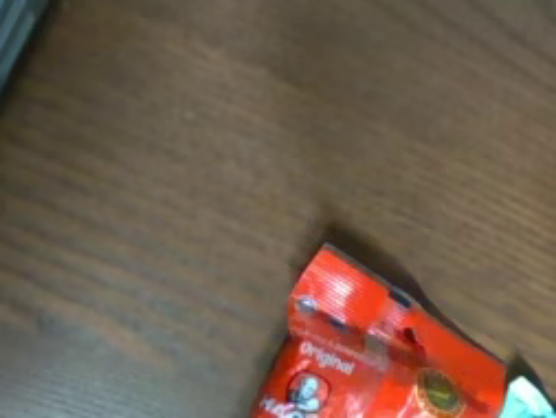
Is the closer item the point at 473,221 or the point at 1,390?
the point at 1,390

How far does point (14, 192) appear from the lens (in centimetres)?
33.4

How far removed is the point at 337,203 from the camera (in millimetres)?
344

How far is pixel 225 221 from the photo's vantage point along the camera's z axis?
13.35 inches

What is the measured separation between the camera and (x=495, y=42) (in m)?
0.358

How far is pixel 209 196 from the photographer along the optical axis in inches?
13.38

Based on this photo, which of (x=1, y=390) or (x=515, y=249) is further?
(x=515, y=249)

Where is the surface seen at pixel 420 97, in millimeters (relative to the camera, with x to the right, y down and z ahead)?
(71, -55, 352)

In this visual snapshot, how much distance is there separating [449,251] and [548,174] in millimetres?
68

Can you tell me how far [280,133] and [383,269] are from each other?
8.0 centimetres

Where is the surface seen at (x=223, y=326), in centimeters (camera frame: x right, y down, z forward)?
(-2.3, 5.3, 33.4)

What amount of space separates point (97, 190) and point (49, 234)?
2.7 centimetres

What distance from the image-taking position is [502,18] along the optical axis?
1.179 ft

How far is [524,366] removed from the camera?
0.342 metres

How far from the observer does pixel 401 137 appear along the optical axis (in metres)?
0.349

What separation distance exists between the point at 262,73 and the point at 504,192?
5.12 inches

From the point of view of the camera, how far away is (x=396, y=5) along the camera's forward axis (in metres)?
0.355

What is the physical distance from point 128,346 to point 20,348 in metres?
0.042

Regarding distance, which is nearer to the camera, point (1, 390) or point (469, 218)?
point (1, 390)

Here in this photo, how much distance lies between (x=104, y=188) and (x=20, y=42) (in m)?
0.072

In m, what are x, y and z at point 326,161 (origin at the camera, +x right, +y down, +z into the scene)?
(0.024, -0.022, 0.345)
